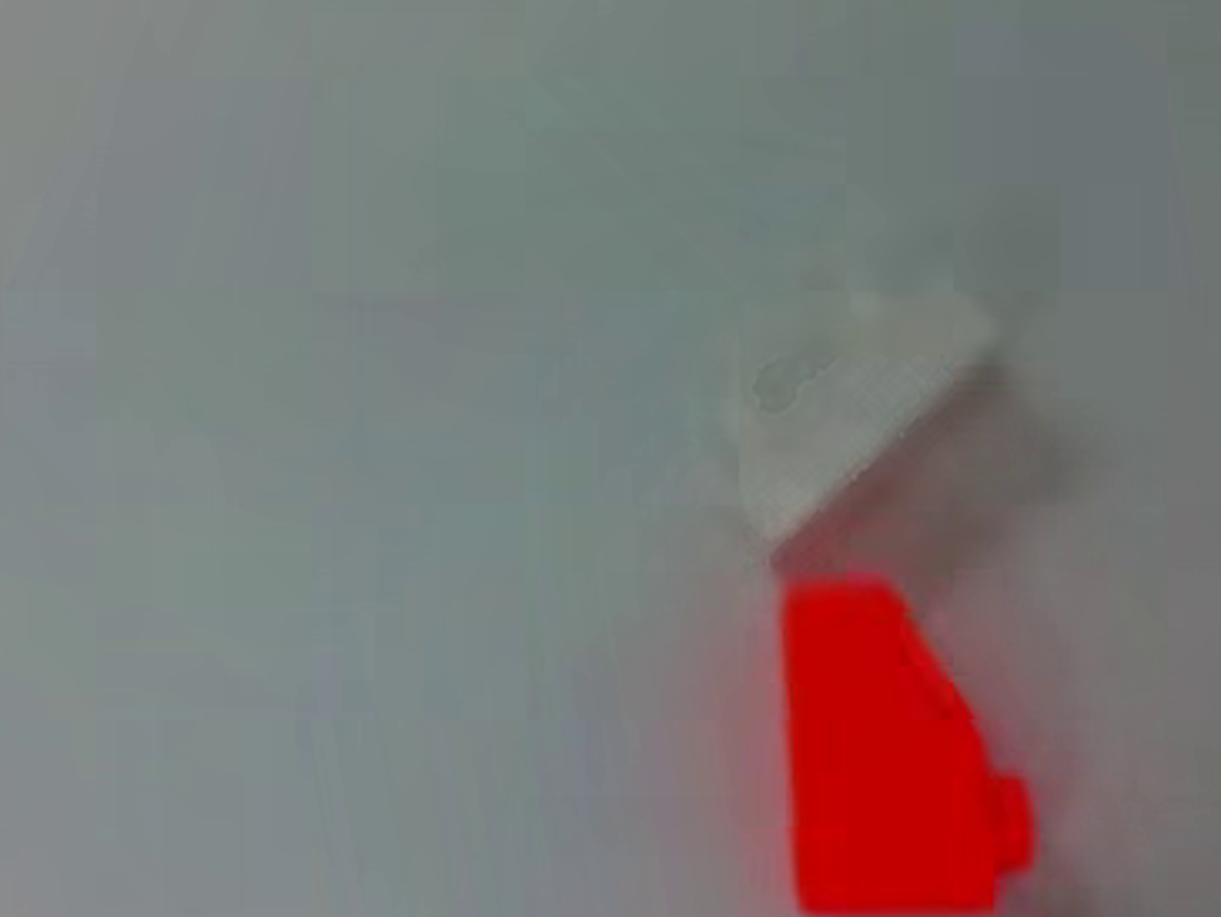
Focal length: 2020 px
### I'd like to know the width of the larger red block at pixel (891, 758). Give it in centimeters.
Best guess: 2.0cm.

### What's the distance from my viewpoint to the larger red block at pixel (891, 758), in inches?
8.1in from the camera.

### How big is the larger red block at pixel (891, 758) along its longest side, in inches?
About 1.3in.

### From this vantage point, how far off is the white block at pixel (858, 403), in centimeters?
21.1cm.

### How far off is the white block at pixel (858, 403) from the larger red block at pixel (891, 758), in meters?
~0.037m

